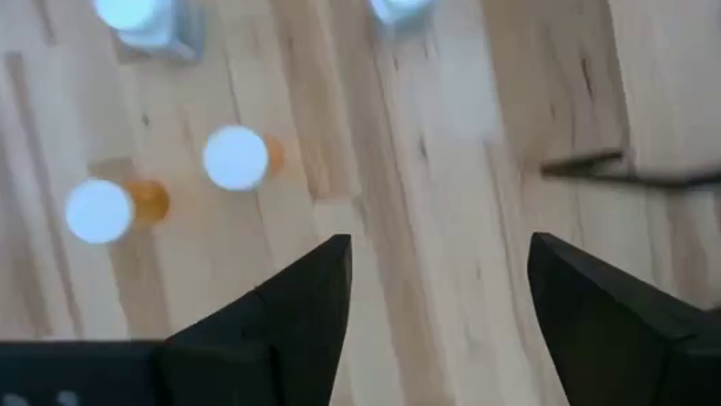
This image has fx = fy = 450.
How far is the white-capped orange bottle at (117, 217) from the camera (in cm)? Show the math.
True size ≈ 3.8 cm
Opposite edges: (117, 185), (117, 238)
Size in the image = 238 - 185 = 53 px
Distance = focal length * true size / size in the image = 450 * 3.8 / 53 = 32.3 cm
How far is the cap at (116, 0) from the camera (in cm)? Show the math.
True size ≈ 4.1 cm
Opposite edges: (94, 0), (158, 0)
Size in the image = 158 - 94 = 64 px
Distance = focal length * true size / size in the image = 450 * 4.1 / 64 = 28.8 cm
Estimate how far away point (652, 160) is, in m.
0.24
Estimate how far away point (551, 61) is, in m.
0.39
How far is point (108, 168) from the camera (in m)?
0.37
